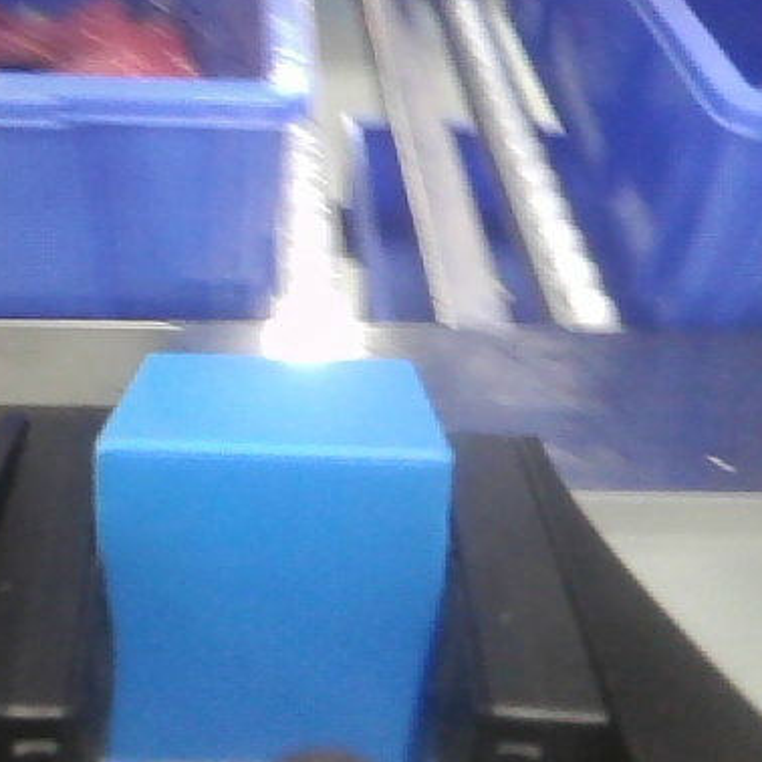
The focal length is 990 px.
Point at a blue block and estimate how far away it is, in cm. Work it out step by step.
Location: (273, 506)
Endpoints: (103, 556), (443, 565)
Size in pixels = √((443 - 103)² + (565 - 556)²) = 340 px
Actual size ≈ 3.4 cm
Depth = focal length × actual size / size in pixels = 990 × 3.4 / 340 = 9.9 cm
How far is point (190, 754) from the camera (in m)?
0.111
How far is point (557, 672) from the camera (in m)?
0.082
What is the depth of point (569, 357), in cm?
51.1
